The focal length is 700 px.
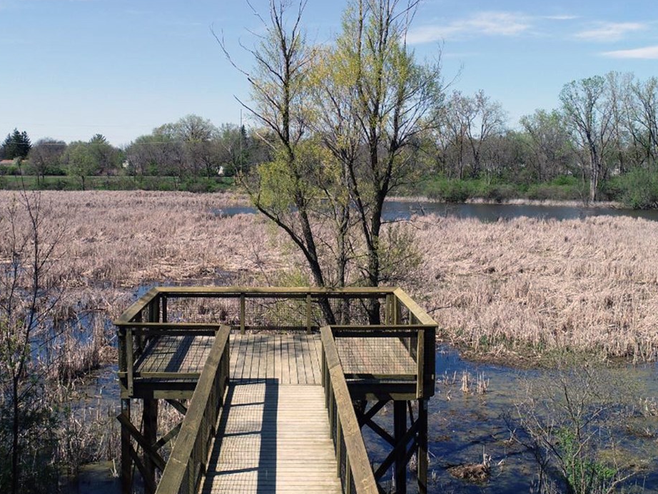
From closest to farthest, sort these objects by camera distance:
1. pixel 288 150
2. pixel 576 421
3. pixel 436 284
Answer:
pixel 576 421
pixel 288 150
pixel 436 284

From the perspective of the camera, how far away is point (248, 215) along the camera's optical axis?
5267 cm

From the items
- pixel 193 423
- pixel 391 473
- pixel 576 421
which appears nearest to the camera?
pixel 193 423

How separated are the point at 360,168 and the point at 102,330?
9.06m

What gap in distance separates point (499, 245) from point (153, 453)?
29172 millimetres

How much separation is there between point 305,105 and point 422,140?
328cm

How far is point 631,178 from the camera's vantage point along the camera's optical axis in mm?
71634

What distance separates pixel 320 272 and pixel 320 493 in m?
12.4

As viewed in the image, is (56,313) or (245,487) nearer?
(245,487)

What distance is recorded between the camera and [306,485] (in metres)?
7.13

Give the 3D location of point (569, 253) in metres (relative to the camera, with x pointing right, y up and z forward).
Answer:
(11.80, -0.31, 35.41)

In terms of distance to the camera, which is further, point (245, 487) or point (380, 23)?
point (380, 23)

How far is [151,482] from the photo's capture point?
430 inches

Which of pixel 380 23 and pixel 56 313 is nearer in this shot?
pixel 380 23

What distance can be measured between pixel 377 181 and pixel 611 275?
616 inches

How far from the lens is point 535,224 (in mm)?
45610

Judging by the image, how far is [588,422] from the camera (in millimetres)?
12479

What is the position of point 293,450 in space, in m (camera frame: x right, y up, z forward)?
(-0.40, -2.30, 7.96)

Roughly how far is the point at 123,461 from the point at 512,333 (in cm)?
1504

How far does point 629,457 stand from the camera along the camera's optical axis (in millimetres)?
14171

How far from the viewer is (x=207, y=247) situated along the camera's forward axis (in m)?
36.8

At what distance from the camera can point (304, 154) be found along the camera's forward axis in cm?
1861

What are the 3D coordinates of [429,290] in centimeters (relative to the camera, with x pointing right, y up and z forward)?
(393, -168, 2779)
